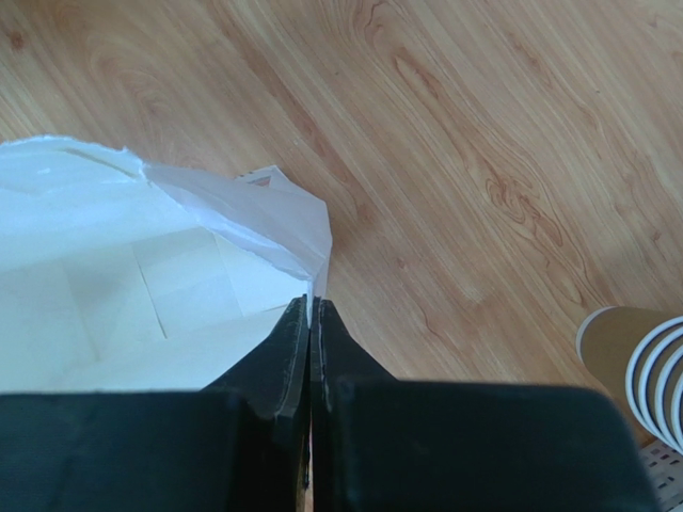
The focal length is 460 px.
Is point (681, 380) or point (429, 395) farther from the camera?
point (681, 380)

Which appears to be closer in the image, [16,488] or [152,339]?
[16,488]

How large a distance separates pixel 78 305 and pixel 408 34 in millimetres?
348

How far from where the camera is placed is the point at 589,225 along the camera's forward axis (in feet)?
1.293

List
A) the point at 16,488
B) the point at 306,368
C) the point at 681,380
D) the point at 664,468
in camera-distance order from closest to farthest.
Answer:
the point at 16,488 < the point at 306,368 < the point at 681,380 < the point at 664,468

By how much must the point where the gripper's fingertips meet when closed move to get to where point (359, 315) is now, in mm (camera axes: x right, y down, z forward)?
(25, 34, 247)

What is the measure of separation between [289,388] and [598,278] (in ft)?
1.285

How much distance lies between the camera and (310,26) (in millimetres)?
371

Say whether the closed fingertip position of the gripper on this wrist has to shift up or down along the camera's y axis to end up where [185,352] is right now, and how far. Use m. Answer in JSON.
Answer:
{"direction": "down", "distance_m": 0.063}

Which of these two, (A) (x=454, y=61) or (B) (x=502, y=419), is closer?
(B) (x=502, y=419)

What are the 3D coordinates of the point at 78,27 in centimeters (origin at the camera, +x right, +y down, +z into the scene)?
(-21.9, -19.1, 36.5)

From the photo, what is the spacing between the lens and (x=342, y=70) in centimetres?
37.5

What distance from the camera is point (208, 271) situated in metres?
0.372

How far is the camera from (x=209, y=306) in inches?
14.80

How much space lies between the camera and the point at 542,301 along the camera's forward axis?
0.400 meters

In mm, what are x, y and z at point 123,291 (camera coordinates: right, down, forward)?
(-181, 30, 368)

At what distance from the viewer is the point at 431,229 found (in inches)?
15.39

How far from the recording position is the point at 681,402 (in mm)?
271

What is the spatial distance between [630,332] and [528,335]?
0.082 m

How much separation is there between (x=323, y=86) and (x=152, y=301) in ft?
0.746

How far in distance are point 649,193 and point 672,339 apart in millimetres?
150

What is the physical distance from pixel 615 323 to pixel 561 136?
15.4cm

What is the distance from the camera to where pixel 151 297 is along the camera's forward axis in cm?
37.2

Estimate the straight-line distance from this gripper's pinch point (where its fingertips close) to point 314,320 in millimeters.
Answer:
30

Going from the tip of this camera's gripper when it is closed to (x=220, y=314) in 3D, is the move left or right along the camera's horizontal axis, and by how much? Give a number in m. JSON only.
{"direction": "left", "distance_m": 0.090}

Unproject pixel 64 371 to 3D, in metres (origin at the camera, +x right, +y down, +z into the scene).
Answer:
(-0.223, 0.094, 0.354)

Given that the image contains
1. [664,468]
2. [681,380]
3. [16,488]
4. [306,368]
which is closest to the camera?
[16,488]
